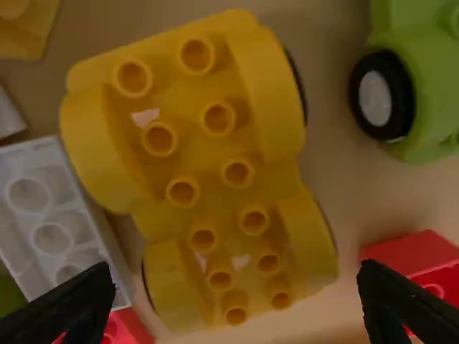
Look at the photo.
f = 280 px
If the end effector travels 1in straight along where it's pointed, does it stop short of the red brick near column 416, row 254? no
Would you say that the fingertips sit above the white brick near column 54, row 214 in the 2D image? no
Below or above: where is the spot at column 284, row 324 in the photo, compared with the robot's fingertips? below
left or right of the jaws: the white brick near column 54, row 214 left
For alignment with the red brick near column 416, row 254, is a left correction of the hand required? no
